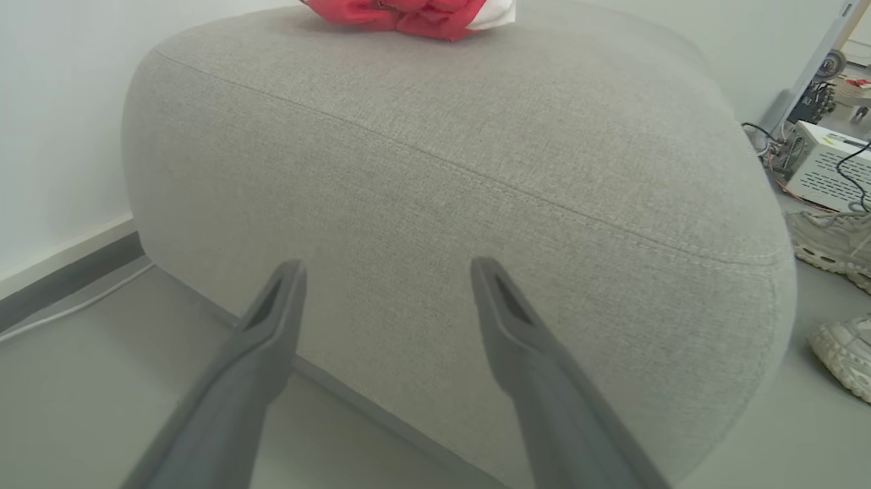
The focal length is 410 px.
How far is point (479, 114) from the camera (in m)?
0.275
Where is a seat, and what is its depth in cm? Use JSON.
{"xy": [463, 172], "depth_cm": 25.2}
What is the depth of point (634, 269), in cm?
22.2
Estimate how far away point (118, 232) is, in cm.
58.5
